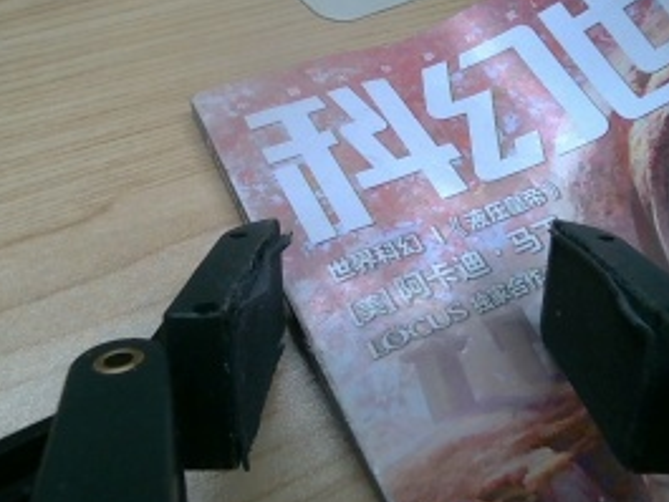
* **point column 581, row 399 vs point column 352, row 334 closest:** point column 581, row 399
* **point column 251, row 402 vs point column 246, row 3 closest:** point column 251, row 402
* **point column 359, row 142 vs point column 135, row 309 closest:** point column 135, row 309
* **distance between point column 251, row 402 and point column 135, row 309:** 0.043 m
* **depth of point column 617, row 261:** 0.075 m
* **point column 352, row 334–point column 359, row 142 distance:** 0.049 m
